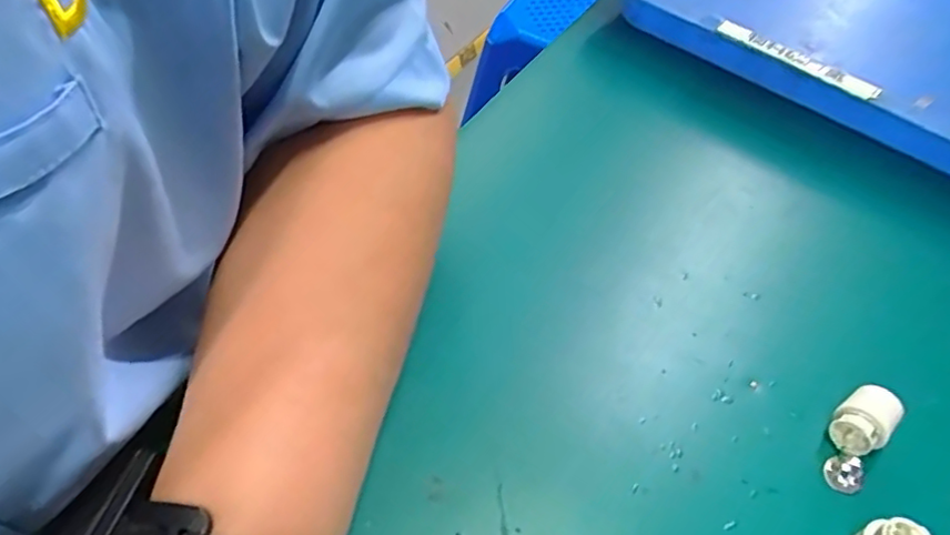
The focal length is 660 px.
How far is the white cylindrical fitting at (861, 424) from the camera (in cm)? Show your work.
Endpoints: (884, 387), (845, 454)
Actual size ~ 3.3 cm
Size in the image = sqrt((884 - 845)**2 + (454 - 387)**2) = 78 px
Depth = focal length * actual size / size in the image = 660 * 3.3 / 78 = 27.9 cm
